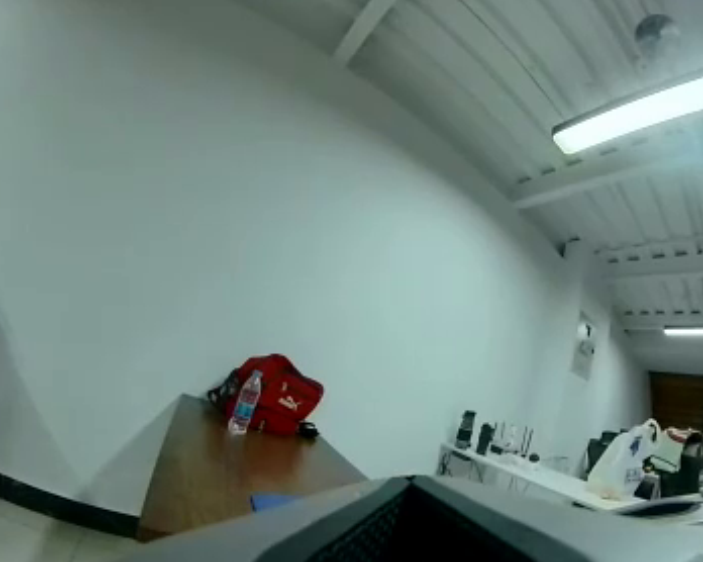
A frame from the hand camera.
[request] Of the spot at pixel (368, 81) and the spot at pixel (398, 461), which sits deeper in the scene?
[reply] the spot at pixel (368, 81)
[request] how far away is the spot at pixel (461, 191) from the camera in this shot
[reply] 2.02 m
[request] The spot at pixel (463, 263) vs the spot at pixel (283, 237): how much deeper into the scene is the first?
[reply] 0.50 m
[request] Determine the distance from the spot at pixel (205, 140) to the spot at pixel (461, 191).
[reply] 1.57 m
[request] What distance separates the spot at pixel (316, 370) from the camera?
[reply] 1.41 m
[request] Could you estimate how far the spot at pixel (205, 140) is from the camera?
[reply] 1.33 m
